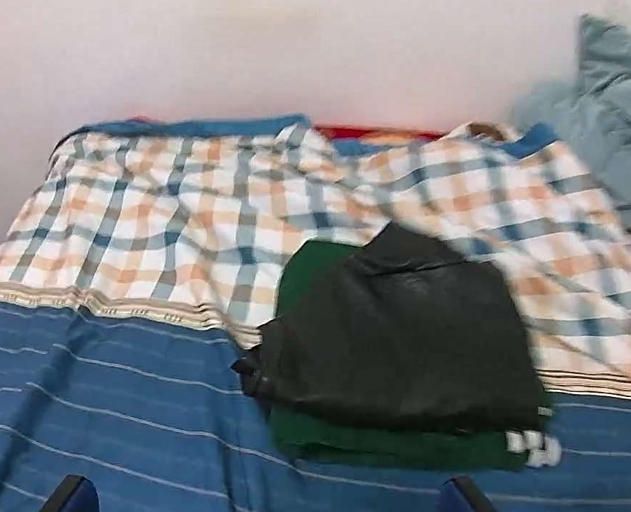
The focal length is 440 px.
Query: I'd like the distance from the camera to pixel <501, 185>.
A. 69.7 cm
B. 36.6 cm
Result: A
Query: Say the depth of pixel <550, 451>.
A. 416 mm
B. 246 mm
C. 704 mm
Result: A
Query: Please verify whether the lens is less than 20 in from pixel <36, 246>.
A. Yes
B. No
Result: B
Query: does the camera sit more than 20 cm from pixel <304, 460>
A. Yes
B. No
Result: A
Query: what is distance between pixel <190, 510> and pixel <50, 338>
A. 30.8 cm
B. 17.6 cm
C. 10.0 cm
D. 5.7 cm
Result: A
